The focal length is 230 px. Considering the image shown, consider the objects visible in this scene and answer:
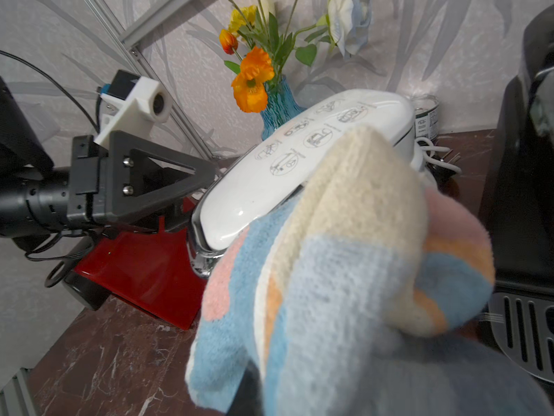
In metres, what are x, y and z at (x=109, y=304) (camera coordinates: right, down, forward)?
(-0.405, 0.220, 0.586)

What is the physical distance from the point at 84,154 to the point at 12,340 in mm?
690

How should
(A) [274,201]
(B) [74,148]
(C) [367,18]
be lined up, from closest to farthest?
(A) [274,201] → (B) [74,148] → (C) [367,18]

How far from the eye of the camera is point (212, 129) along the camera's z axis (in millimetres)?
822

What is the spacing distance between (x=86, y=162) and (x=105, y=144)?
0.03m

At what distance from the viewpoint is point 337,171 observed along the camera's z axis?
6.0 cm

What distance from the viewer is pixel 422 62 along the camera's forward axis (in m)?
0.42

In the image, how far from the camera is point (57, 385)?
0.49m

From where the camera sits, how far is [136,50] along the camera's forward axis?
709 mm

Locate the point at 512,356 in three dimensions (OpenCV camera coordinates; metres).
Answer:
(0.218, 0.127, 0.205)

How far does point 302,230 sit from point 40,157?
259 mm

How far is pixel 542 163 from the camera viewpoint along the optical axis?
0.441ft

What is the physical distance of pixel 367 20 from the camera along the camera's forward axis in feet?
1.03

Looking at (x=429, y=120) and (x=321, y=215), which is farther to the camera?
(x=429, y=120)

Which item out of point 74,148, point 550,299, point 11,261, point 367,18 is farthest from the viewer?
point 11,261

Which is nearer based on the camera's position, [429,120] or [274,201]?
[274,201]

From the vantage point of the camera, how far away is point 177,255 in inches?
16.49

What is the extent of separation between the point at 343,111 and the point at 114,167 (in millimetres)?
184

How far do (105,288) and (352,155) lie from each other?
40.8cm

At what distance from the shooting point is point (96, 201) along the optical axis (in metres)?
0.18

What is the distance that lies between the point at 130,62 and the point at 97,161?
0.72 metres

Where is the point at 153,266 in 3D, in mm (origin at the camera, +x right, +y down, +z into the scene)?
(-199, 88, 388)

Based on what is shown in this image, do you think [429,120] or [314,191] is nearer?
[314,191]
